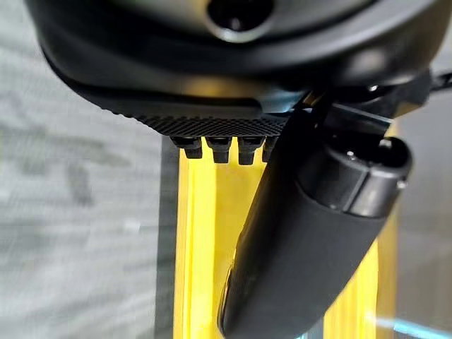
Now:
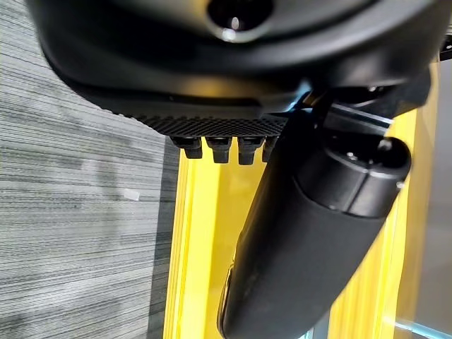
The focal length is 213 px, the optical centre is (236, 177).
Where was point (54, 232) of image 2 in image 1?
[64, 272]
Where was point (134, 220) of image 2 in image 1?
[135, 251]
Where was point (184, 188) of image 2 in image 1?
[183, 222]
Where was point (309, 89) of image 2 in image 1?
on the gripper
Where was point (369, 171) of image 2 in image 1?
on the gripper
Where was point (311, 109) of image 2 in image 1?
on the gripper
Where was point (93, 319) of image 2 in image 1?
out of view
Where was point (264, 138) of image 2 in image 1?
on the gripper
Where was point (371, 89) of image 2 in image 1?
on the gripper
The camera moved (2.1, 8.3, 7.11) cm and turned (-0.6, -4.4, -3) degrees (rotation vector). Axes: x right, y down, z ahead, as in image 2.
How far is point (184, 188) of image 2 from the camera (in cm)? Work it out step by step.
In image 1: (183, 222)
Lens distortion: small
Corrected for the turn = (183, 222) rotated by (0.6, 4.4, 3) degrees = (198, 217)
Disparity in y = 217 - 188 = 29 px
Pixels from centre = 217 - 177 = 40 px
Depth = (focal length * move down - pixels from centre * move ahead) / disparity = (213 * 8.3 - 40 * 7.11) / 29 = (1767.9 - 284.4) / 29 = 1483.5 / 29 = 51.2 cm
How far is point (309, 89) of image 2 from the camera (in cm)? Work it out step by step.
In image 1: it moves with the camera, so can't triangulate
Depth by eye ≈ 5.9 cm
